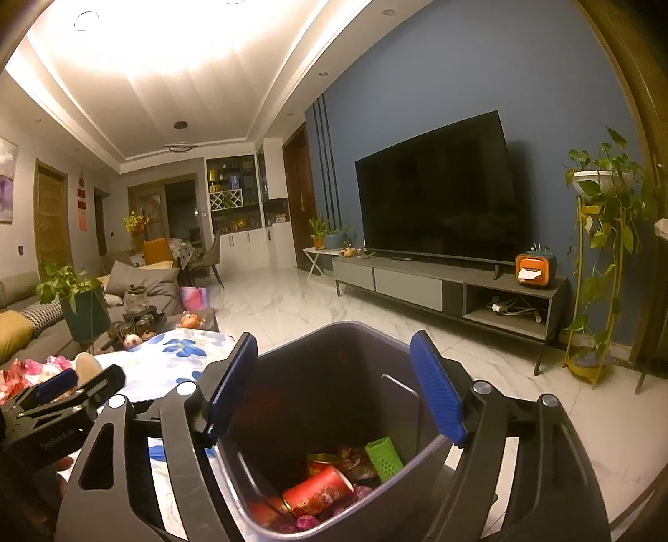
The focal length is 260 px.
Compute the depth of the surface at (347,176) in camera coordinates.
2730 mm

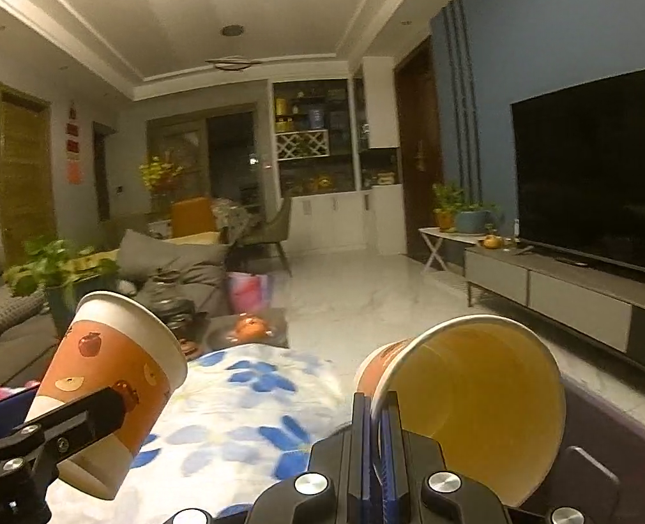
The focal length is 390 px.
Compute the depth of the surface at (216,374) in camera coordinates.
495 mm

